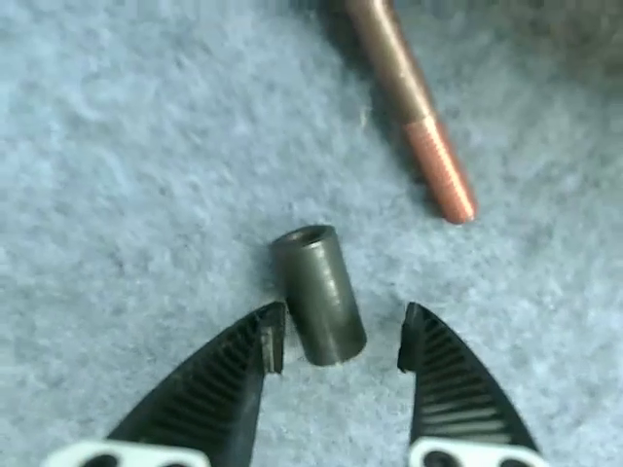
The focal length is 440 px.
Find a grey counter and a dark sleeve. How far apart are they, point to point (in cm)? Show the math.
Grey counter: pixel (117, 147), depth ≈ 11.4 cm
Dark sleeve: pixel (319, 295), depth ≈ 10.8 cm
Gap across the image ≈ 6.4 cm
Depth gap = 11.4 - 10.8 = 0.6 cm
Total distance = √(gap across the image² + depth gap²) = √(6.4² + 0.6²) = 6.4 cm
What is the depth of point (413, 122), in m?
0.10
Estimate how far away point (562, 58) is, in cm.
10.7
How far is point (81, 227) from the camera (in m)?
0.12
